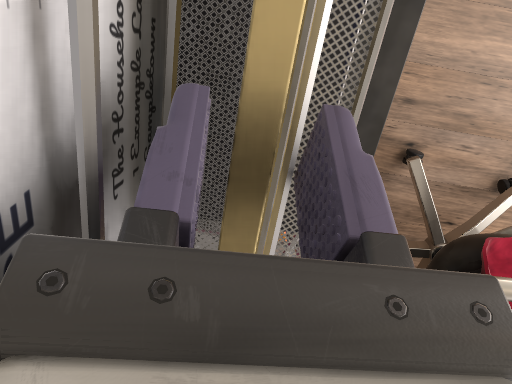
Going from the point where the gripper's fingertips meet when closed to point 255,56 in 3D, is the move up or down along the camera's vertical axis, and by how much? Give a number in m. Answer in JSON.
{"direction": "up", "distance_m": 0.025}

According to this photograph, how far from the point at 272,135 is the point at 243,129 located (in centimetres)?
1.1

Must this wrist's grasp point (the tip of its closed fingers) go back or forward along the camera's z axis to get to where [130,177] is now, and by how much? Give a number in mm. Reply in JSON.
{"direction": "forward", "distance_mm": 24}

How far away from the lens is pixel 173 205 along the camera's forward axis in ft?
0.264

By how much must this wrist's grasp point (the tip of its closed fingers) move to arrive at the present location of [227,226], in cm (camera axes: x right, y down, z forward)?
(-1.2, 3.4, 1.7)

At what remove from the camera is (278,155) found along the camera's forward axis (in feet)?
0.621

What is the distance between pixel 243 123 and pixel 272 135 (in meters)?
0.011

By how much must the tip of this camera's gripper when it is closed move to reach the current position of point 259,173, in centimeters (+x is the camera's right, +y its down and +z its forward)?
(0.1, 1.3, 0.6)

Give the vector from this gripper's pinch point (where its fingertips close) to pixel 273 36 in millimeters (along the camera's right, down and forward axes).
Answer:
(5, -30, -15)

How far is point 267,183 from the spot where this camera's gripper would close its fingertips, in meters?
0.019

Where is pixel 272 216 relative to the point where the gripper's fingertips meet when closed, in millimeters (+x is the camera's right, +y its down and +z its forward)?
(7, 30, 25)

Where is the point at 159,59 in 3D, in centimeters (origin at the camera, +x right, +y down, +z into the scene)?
(-4.5, -6.2, 16.9)

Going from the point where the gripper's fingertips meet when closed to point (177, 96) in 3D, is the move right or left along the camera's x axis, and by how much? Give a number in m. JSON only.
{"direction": "left", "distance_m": 0.024}

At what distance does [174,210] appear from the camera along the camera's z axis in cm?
8.0

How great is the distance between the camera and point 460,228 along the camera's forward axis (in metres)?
1.178

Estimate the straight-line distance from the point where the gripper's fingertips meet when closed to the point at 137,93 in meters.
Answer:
0.055

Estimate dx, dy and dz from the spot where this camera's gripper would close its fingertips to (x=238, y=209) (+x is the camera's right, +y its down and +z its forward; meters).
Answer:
(-0.007, 0.027, 0.014)

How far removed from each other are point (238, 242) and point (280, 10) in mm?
88

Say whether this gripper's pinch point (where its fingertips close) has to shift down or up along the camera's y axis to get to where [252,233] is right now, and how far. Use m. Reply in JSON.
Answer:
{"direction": "down", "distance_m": 0.037}

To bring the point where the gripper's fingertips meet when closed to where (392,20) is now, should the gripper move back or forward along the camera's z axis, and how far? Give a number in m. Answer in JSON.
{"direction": "forward", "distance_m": 0.231}
